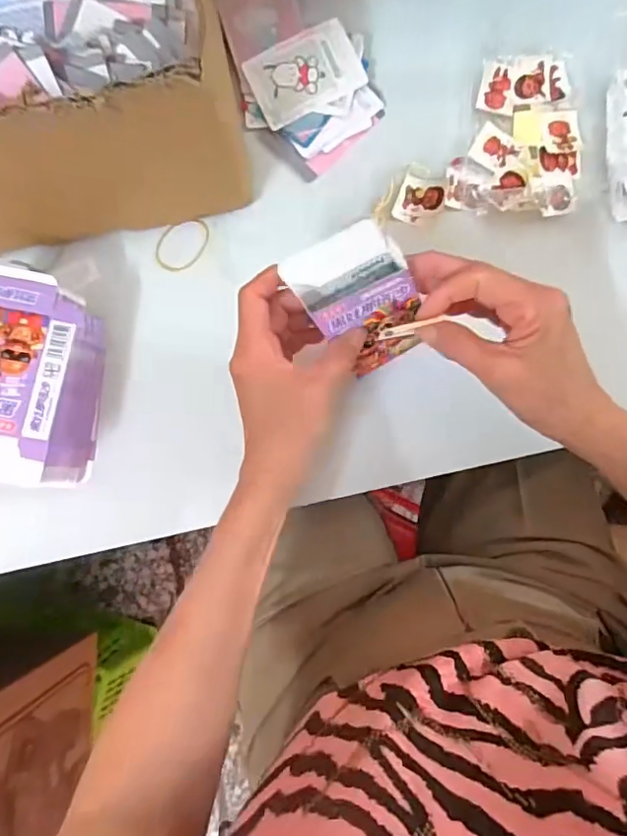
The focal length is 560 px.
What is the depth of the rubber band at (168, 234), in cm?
46.1
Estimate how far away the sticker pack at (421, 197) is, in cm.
45.2
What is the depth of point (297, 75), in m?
0.459
